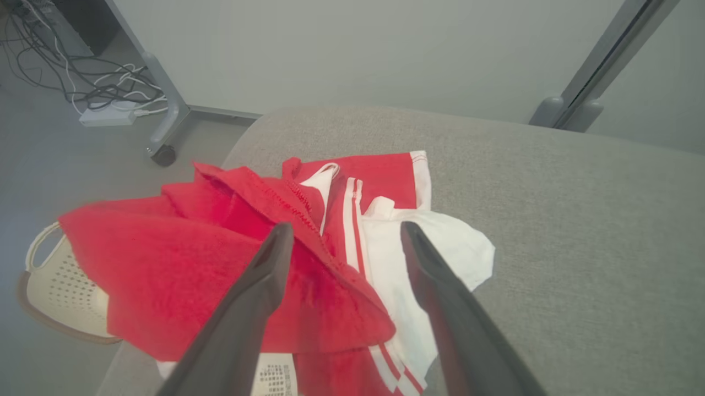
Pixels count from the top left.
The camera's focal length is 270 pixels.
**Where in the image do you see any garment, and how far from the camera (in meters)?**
166,258, 0.13 m

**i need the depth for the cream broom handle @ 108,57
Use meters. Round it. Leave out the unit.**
Not found.

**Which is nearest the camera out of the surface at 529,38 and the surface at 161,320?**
surface at 161,320

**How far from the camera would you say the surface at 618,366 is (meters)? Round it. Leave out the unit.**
0.17

